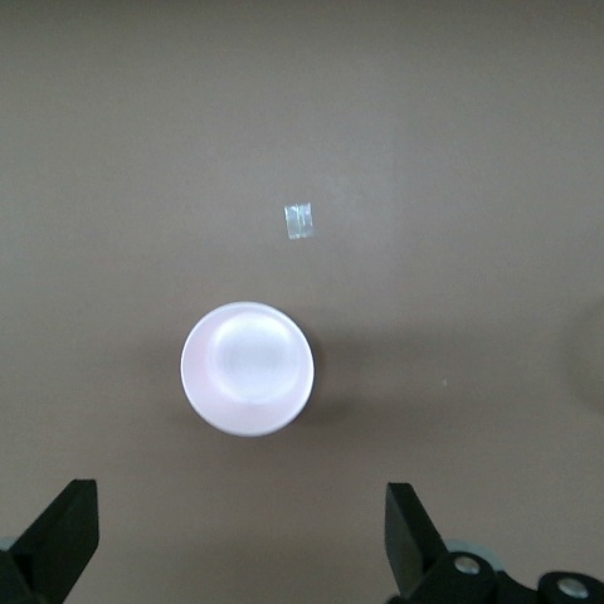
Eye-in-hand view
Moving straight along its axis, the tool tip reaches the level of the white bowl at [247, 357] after 31.1 centimeters.
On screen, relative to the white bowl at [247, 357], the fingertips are lower.
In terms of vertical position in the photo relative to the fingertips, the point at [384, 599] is further down.
